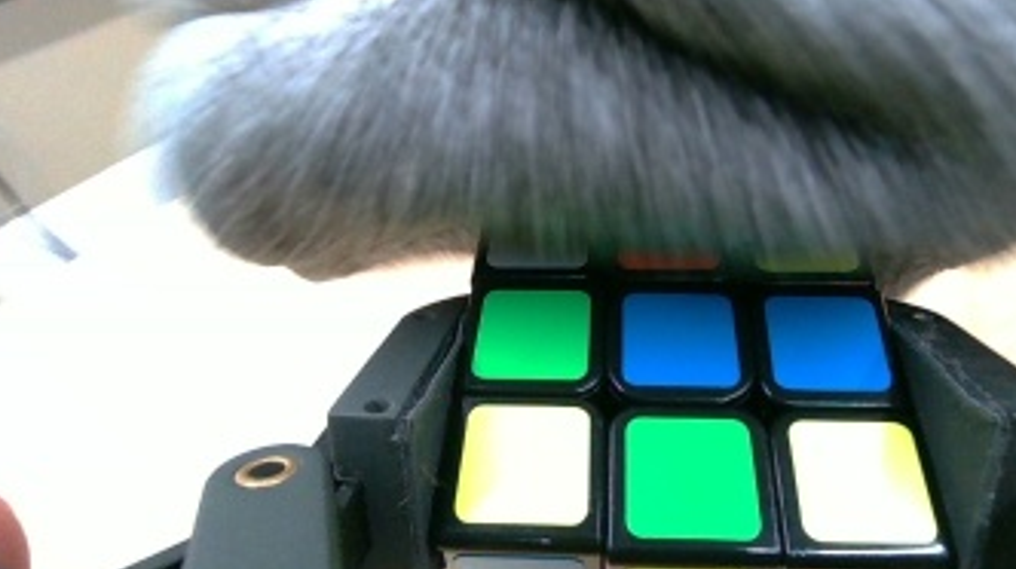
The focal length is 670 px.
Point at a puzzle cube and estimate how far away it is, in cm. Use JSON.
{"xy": [680, 426], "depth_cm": 8.4}
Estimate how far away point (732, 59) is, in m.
0.072
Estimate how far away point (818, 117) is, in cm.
7.3
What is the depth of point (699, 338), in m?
0.092
